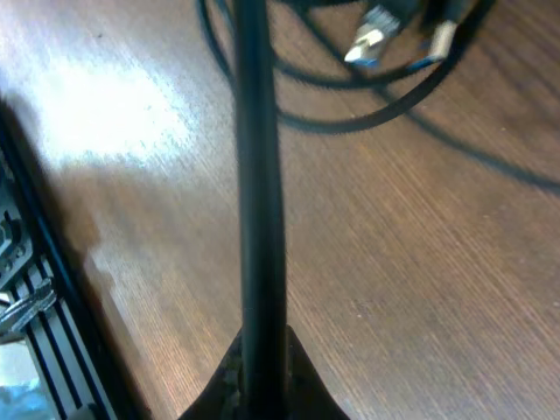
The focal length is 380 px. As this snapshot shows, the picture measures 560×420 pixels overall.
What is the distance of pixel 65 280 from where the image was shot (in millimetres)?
318

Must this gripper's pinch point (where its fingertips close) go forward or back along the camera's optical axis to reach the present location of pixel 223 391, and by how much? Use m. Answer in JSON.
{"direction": "back", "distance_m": 0.033}

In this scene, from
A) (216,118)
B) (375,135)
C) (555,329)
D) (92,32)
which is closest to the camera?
(555,329)

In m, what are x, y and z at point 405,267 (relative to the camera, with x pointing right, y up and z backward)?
(0.072, -0.033, -0.219)

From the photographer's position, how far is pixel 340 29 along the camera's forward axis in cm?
24.6

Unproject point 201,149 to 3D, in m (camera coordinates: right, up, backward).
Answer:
(-0.059, 0.045, -0.282)

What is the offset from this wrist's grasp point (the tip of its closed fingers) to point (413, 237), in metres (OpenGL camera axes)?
(0.079, 0.019, -0.124)

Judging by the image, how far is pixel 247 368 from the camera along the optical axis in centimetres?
6.7

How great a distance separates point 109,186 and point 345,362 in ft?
0.766

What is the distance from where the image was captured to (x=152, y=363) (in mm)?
285

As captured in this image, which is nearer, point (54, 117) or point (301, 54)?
point (301, 54)

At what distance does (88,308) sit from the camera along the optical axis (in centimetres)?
31.7

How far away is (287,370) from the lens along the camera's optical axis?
0.068 m

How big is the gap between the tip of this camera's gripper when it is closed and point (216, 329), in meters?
0.183

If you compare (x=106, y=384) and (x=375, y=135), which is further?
(x=106, y=384)

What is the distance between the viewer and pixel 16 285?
12.91 inches

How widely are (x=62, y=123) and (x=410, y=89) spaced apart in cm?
30.7

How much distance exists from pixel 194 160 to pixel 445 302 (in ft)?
0.635

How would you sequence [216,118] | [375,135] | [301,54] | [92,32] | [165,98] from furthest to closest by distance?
[92,32]
[165,98]
[216,118]
[301,54]
[375,135]

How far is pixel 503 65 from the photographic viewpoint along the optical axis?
0.207m

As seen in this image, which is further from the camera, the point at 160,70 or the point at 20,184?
the point at 20,184

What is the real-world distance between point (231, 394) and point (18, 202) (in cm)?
34.6

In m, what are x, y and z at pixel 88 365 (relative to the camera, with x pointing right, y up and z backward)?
(-0.148, -0.120, -0.287)

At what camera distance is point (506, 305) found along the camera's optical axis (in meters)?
0.198

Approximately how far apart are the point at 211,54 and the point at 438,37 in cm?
15.9

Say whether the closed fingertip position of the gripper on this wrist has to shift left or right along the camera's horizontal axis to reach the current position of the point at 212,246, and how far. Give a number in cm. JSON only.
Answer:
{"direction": "left", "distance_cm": 4.6}

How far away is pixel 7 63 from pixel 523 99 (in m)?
0.470
